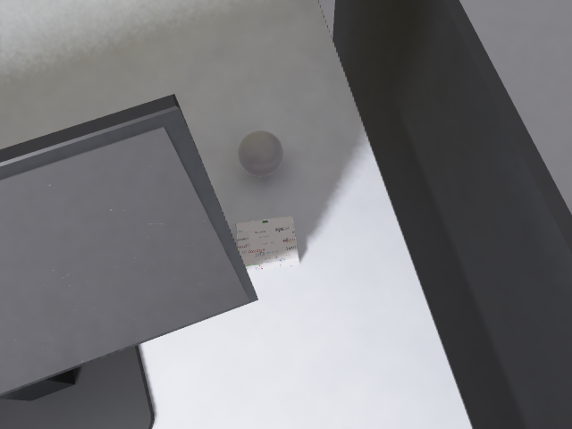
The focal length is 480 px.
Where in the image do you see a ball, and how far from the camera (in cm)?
(260,153), 65.1 cm

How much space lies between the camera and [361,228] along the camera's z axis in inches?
26.29

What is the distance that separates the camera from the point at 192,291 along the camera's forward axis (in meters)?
0.405

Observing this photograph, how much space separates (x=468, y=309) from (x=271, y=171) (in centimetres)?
41.3

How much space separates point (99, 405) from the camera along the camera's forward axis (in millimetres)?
581

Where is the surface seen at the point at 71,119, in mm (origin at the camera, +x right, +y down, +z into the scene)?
(-344, -152, 762)

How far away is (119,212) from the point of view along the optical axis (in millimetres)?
249

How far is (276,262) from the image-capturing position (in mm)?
627

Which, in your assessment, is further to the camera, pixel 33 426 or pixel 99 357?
pixel 33 426

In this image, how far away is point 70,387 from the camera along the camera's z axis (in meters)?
0.590

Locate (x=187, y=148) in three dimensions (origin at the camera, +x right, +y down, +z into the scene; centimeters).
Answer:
(-4.6, -3.1, 22.1)

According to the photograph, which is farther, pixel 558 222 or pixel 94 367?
pixel 94 367

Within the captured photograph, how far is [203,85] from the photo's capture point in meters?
0.778

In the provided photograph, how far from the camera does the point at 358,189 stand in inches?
27.25

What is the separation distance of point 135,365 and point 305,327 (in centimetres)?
21.9

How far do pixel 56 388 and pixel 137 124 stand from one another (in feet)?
1.648

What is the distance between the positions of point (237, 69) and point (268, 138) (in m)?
0.197

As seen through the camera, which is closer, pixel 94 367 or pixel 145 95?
pixel 94 367

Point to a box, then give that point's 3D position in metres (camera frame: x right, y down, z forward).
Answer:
(267,243), at (-0.025, 0.039, 0.637)
